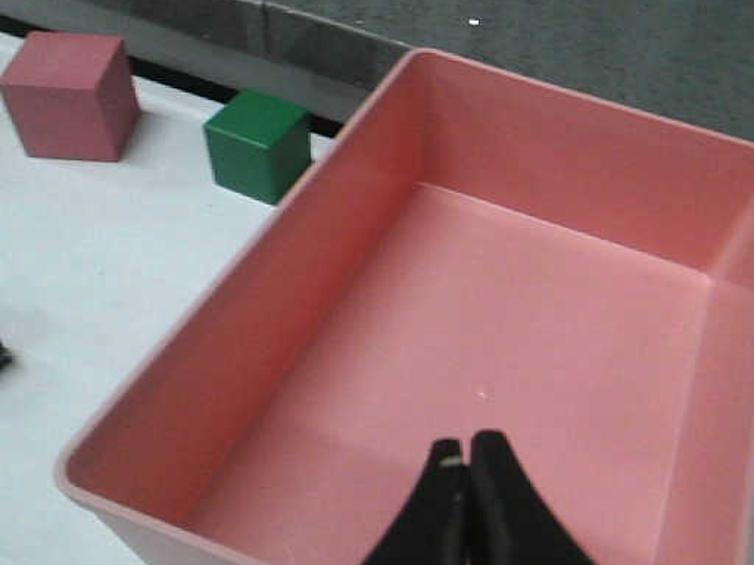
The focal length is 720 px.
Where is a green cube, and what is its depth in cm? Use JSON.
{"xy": [259, 134], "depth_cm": 46.5}
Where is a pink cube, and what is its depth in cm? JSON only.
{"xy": [67, 89], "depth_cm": 45.9}
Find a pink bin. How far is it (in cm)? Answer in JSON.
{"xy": [525, 258], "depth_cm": 47.6}
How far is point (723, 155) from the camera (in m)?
0.423
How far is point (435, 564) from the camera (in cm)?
7.7
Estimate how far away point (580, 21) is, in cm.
51.1
